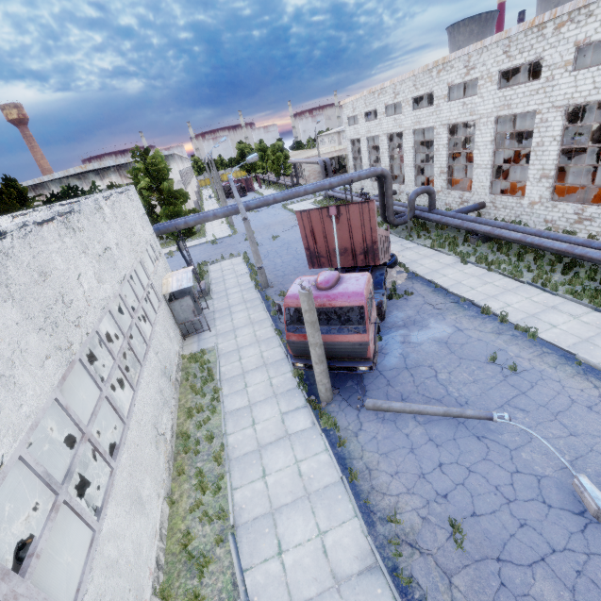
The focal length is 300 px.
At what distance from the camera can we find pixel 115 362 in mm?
8370

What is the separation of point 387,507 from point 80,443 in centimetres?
704

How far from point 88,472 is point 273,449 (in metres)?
6.38

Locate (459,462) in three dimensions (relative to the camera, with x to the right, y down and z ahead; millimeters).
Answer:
(4221, 4323, 8049)

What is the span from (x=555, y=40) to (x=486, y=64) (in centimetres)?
439

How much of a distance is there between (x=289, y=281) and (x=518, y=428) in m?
14.9

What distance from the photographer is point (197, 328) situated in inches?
672

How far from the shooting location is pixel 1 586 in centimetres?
371

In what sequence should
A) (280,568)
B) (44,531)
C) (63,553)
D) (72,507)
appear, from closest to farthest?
(44,531) < (72,507) < (280,568) < (63,553)

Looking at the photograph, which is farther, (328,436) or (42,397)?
(328,436)

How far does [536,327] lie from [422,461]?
7.09m

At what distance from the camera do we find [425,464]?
8180mm

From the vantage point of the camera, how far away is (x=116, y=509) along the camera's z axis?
6.28m

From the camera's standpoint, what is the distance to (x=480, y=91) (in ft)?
68.1

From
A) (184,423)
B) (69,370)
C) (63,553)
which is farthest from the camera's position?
(184,423)

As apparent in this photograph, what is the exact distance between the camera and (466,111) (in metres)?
22.3

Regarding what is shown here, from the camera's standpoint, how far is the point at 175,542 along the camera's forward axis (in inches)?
306

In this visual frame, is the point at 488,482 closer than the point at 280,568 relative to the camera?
No

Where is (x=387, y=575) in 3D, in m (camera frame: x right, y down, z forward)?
(1.79, 5.69, 6.24)

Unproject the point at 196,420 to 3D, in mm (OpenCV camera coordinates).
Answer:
(-3893, 4487, 11299)

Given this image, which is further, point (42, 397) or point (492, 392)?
point (492, 392)

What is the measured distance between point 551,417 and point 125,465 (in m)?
11.4

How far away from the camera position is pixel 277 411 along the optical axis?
35.6 ft
